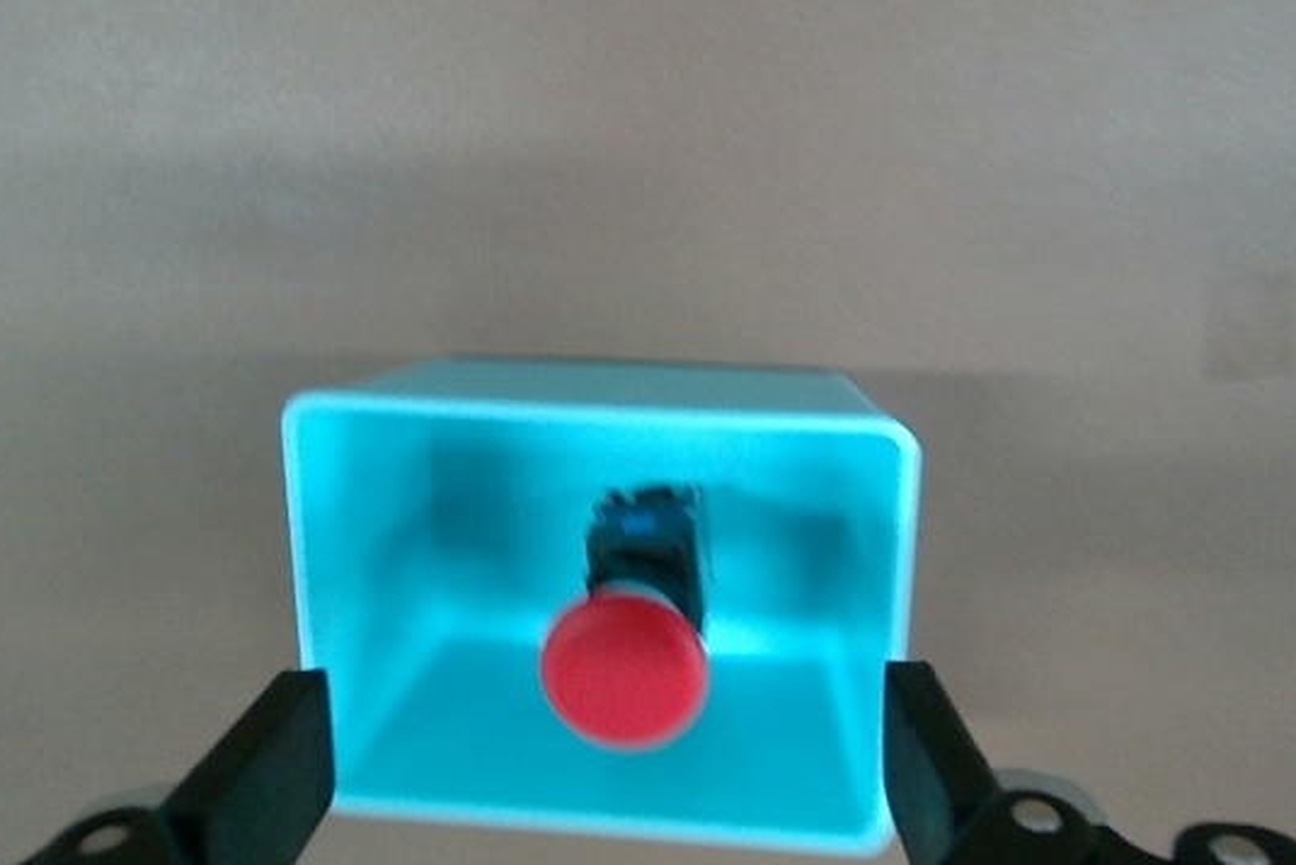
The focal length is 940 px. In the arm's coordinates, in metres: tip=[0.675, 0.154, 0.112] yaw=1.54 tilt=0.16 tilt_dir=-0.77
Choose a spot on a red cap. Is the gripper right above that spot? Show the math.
Red cap: at (618, 672)
Going straight down, the gripper lands at: (683, 451)
Gap right in the image ≈ -0.007 m
Gap up in the image ≈ -0.027 m
Image right, in the arm's axes = (cos(yaw), sin(yaw)) = (cos(1.54), sin(1.54)) = (0.031, 1.000)
Image up, in the arm's axes = (-sin(yaw), cos(yaw)) = (-1.000, 0.031)
Move = gap right · image right + gap up · image up = -0.007 · (0.031, 1.000) + (-0.027) · (-1.000, 0.031) = (0.027, -0.008) m
Goal = tip + move = (0.675, 0.154) + (0.027, -0.008) = (0.702, 0.146) m
Length of the move = √(0.027² + (-0.008)²) = 0.028 m
Lined up (within 0.02 m)? 0.028 ≥ 0.02, so no
